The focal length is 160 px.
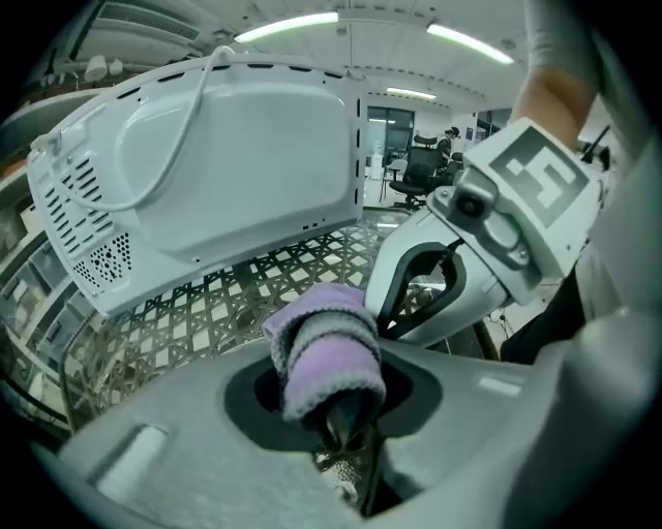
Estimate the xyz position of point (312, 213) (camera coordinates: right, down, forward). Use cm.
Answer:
(-2.6, -6.7, 21.8)

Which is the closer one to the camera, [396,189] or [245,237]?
[245,237]

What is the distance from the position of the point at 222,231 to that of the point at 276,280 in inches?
3.97

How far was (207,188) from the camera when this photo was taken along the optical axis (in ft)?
0.354

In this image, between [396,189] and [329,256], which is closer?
[329,256]

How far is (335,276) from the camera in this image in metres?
0.218

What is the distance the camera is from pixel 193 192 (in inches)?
4.03

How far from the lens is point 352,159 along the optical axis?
205 mm

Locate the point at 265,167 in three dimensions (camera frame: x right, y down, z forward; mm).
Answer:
(-62, -87, 128)

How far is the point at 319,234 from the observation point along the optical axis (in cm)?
25.0

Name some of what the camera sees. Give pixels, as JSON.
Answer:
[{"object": "cloth", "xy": [323, 345]}]

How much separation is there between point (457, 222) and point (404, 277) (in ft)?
0.173

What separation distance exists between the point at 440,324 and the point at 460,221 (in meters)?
0.069

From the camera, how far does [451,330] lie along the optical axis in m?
0.081

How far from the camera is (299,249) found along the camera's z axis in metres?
0.274

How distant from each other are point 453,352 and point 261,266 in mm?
276

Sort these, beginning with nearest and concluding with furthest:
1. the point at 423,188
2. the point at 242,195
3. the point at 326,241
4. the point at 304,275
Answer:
1. the point at 242,195
2. the point at 304,275
3. the point at 326,241
4. the point at 423,188

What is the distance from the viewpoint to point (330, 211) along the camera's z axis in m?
0.235
